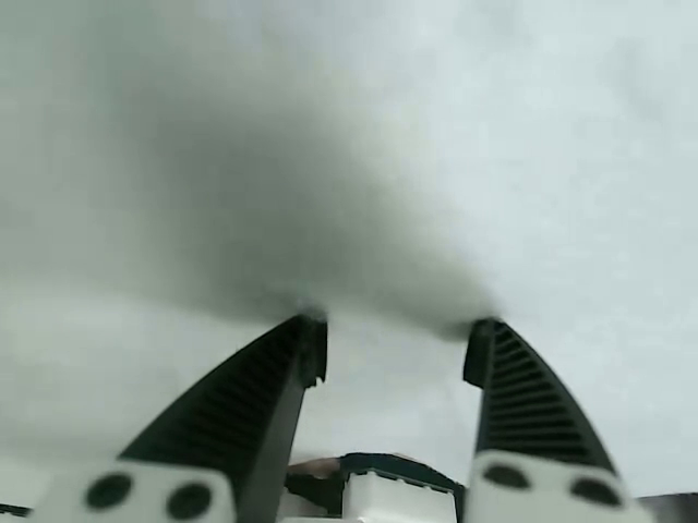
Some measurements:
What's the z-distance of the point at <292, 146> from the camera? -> 3.7 in, roughly.
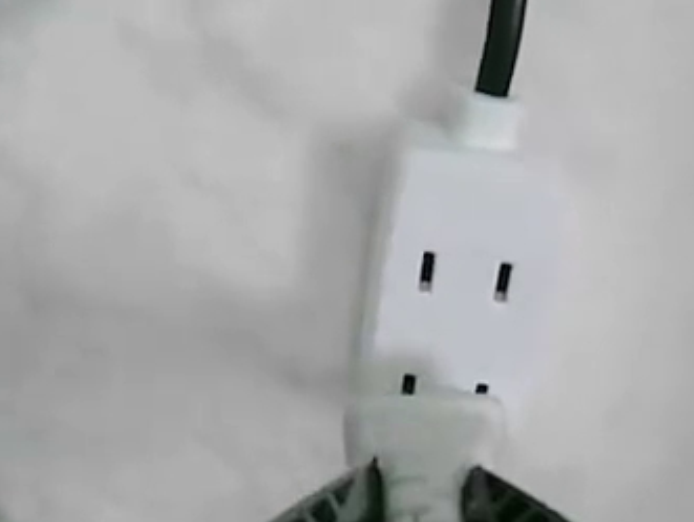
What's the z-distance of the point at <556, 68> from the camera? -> 6.0 in, roughly.
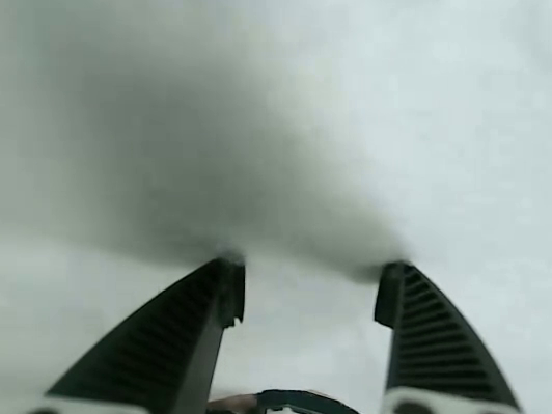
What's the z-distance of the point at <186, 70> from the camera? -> 3.3 in, roughly.
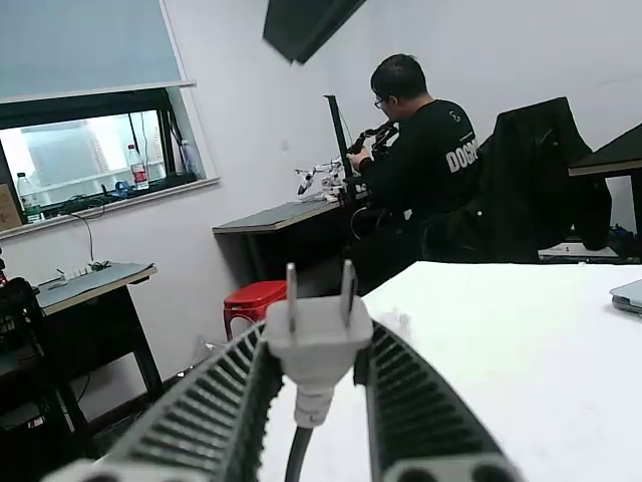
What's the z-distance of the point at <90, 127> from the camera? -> 80.7 in, roughly.
